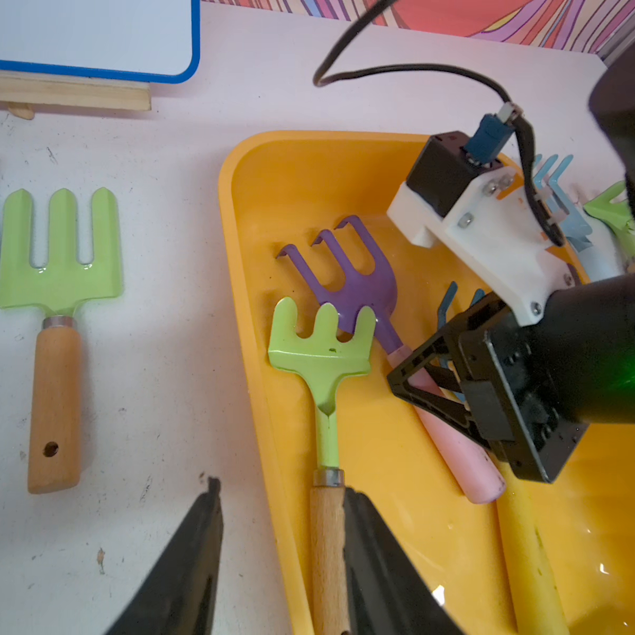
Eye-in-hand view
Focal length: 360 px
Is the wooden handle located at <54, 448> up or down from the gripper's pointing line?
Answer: Down
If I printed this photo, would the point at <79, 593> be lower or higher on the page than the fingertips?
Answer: Lower
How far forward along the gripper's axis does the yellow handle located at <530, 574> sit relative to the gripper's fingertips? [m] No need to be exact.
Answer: ~0.06 m
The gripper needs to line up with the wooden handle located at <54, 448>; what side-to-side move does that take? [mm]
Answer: 113 mm to the left
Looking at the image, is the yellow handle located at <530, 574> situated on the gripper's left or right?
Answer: Right
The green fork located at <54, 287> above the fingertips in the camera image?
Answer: Yep
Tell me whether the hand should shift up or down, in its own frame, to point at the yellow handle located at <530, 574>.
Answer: Down
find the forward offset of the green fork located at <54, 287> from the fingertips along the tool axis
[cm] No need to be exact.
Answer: ~15 cm
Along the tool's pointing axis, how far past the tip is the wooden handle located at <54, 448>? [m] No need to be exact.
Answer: ~0.07 m
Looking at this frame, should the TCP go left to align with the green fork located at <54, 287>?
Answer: Yep
